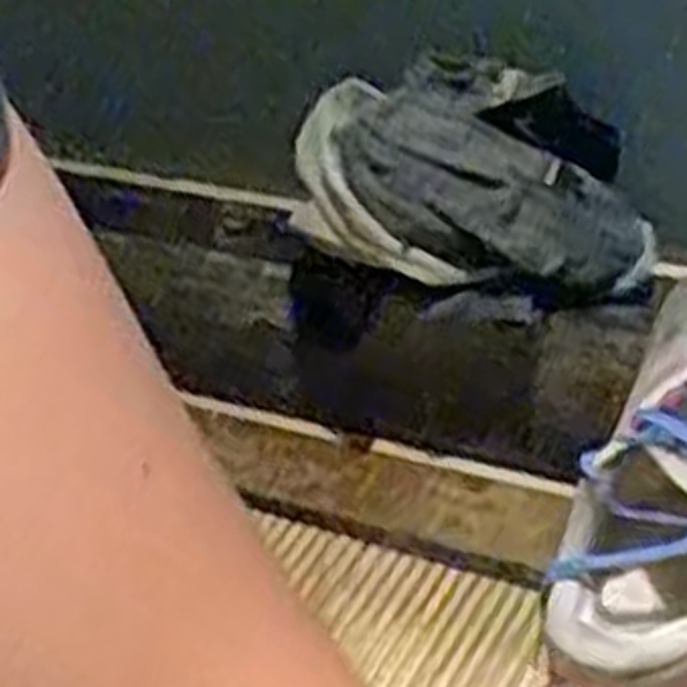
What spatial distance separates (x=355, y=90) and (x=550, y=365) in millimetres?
167

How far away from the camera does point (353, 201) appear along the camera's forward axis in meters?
0.743

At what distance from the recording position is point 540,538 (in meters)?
0.825

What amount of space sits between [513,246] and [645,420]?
0.455 feet

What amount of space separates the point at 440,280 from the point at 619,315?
90 millimetres

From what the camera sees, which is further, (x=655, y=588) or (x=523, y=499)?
(x=523, y=499)

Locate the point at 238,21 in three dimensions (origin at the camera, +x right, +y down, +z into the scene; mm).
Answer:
(-54, -166, 803)

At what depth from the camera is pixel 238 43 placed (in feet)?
2.659

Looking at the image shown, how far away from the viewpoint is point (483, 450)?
809 millimetres

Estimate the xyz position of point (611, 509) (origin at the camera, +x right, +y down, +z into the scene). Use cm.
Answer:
(11.1, 6.9, 62.6)

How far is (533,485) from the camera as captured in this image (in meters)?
0.810

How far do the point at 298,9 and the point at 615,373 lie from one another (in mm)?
244

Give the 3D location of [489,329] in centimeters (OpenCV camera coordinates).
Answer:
(7.3, -0.7, 76.3)

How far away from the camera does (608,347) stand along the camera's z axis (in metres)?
0.747

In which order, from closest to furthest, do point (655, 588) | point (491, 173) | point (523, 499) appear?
point (655, 588) → point (491, 173) → point (523, 499)

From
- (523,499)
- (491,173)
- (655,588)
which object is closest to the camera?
(655,588)

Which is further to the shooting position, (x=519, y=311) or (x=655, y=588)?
(x=519, y=311)

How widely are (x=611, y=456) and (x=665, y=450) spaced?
0.023m

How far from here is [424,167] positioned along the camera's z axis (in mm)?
727

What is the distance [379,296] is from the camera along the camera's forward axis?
77.8 cm

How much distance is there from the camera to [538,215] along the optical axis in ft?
2.402

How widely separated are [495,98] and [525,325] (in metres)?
0.112

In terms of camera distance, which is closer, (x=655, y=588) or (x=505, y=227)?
(x=655, y=588)
